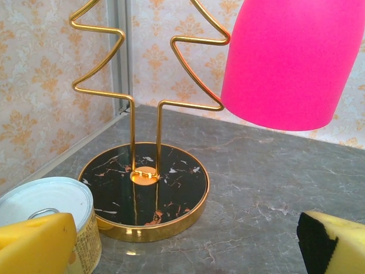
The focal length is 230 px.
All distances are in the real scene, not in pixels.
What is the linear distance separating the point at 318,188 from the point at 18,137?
42.8 cm

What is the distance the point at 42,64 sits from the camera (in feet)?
1.119

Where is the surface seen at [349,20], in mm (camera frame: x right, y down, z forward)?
(85, -59, 119)

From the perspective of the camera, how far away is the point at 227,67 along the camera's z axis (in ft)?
0.541

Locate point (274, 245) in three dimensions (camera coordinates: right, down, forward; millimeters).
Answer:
(93, 109, 232)

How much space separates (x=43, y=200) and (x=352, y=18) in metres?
0.234

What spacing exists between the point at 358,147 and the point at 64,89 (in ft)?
1.851

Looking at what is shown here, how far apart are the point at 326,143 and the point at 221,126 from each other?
0.198m

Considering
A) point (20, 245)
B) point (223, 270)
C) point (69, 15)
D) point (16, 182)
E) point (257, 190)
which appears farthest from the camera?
point (69, 15)

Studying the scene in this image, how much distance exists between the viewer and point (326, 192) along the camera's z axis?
0.309 metres

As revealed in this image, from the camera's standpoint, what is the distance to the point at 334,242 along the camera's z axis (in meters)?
0.071

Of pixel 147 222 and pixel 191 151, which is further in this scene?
pixel 191 151

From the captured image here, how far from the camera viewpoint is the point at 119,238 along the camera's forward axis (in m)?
0.220

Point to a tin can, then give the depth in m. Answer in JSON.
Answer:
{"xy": [47, 203], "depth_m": 0.178}

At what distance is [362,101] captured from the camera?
42.6 cm

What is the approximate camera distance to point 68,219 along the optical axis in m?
0.092

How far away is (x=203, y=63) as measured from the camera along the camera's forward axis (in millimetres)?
483

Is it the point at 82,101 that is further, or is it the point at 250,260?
the point at 82,101
